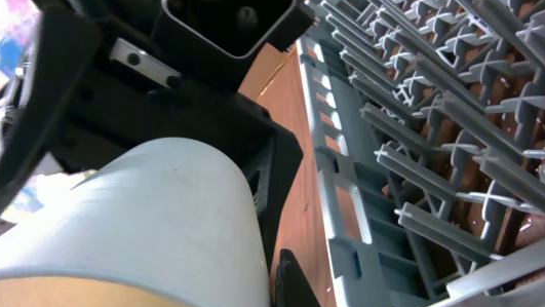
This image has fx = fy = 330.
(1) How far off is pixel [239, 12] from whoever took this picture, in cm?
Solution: 13.9 centimeters
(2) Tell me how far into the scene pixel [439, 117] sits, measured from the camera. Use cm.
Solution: 30.4 centimeters
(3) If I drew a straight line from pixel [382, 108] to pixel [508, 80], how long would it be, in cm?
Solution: 11.6 centimeters
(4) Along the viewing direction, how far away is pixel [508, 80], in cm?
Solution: 27.0 centimeters
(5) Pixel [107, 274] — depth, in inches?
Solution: 2.2 inches
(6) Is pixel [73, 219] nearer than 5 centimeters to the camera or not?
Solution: no
